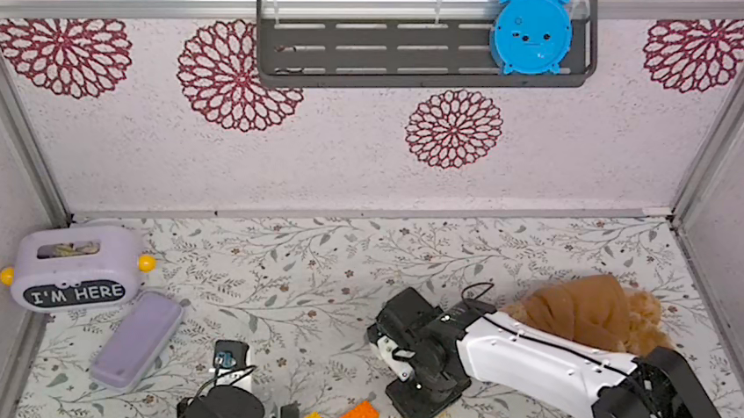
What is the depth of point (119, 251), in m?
1.078
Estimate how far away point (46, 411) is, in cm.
98.1
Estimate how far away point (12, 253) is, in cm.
107.1
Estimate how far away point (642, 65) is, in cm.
105.2
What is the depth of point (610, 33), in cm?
100.5
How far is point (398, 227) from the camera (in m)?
1.221
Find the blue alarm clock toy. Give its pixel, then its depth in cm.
(530, 27), 90.4 cm
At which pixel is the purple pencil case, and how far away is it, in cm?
(129, 351), 101.1 cm
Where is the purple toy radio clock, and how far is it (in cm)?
(87, 266), 104.0 cm
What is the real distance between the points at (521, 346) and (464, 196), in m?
0.679
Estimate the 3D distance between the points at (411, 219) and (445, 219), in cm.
6.5
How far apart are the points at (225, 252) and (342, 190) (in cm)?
25.2
